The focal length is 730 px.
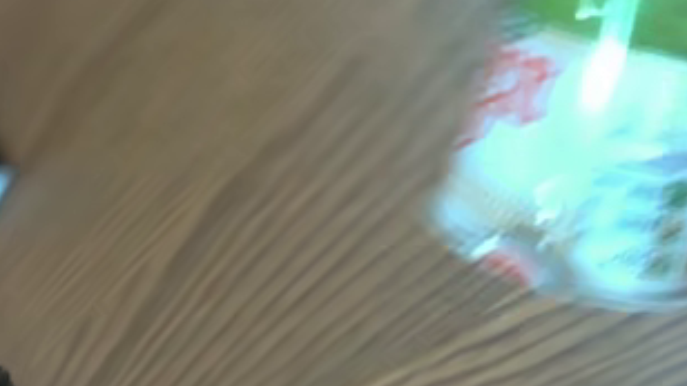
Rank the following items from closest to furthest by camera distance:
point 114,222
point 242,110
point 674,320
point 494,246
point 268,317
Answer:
1. point 494,246
2. point 674,320
3. point 242,110
4. point 268,317
5. point 114,222

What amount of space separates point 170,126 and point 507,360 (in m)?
0.193

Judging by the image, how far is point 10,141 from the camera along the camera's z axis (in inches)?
16.60

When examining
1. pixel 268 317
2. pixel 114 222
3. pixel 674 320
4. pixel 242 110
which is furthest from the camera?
pixel 114 222

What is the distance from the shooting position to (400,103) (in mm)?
295

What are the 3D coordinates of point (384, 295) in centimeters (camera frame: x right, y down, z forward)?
(1.9, 4.6, 33.0)

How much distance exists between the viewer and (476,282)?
0.306m

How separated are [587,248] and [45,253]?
1.126ft

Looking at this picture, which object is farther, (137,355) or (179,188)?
(137,355)

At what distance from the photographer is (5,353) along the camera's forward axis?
492 mm

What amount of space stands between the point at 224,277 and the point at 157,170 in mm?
64

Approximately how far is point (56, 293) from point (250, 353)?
0.141 metres

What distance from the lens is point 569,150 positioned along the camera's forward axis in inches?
7.58

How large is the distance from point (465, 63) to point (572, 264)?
0.104m

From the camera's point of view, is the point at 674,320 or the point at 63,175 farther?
the point at 63,175

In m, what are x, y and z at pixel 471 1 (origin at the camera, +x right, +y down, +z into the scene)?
(0.048, -0.072, 0.267)

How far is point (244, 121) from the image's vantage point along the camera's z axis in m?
0.337

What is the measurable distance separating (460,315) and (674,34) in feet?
0.552

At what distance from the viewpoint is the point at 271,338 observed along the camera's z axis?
0.372 metres

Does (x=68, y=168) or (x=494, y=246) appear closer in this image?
(x=494, y=246)

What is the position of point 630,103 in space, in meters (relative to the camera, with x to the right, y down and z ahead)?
(0.074, -0.023, 0.183)

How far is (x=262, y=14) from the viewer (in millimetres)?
313

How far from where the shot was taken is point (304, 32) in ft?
1.004
